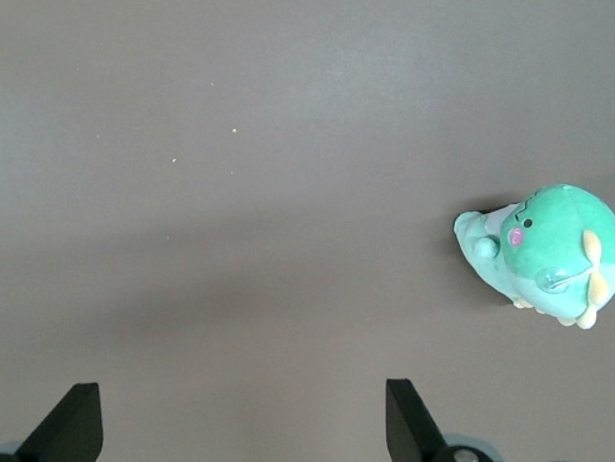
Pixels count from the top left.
(1) Does the spot at pixel (214, 25) fall at a range of less than 86 cm from the camera? Answer in JSON.
Solution: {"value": true}
(2) What distance separates the spot at pixel (454, 3) from the camera, in centimetres? A rough figure will do. Answer in JSON.
Solution: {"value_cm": 55}
(3) depth of the spot at pixel (594, 286)
(Unit: centimetres) A rough figure will do. Answer in JSON.
Solution: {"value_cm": 44}
